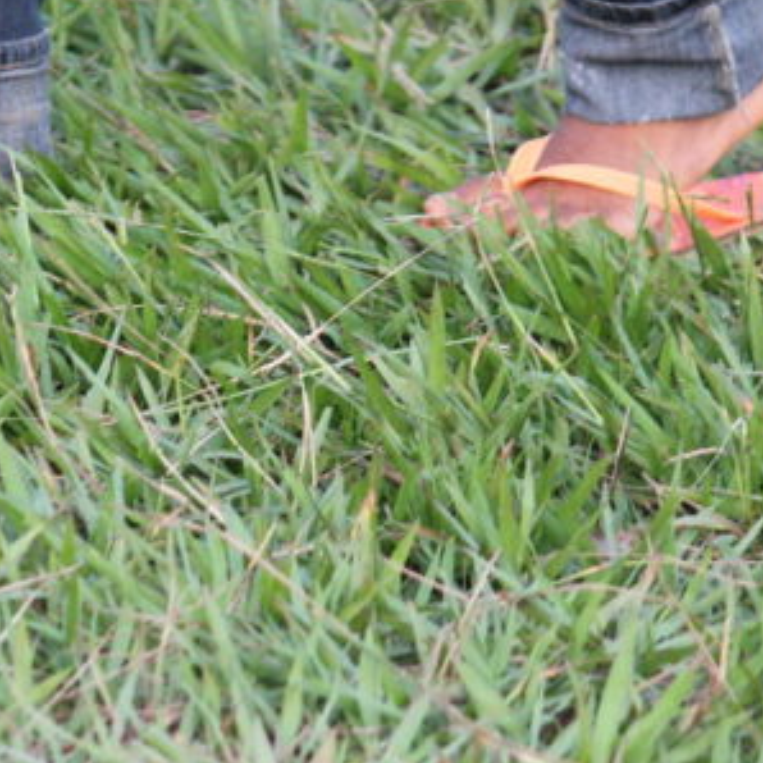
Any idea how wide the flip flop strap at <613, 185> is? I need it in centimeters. Close to 1.4 cm.
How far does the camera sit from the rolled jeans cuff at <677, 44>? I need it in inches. About 72.3 in from the camera.
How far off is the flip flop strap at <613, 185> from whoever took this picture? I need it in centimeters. The flip flop strap at <613, 185> sits about 186.6 cm away.
